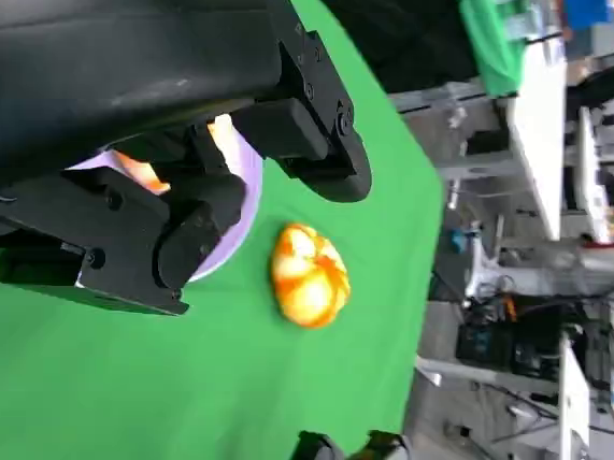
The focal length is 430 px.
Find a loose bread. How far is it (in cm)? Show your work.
Position in the image: (308, 274)
Opposite edges: (294, 223), (322, 326)
Span in the image = √((322 − 294)² + (326 − 223)²) = 107 px
True span ≈ 10.6 cm
Distance from the camera = focal length × true span ÷ span in the image = 430 × 10.6 ÷ 107 = 42.6 cm
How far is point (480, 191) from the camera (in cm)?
309.1
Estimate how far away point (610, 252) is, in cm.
240.4
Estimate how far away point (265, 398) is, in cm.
40.9
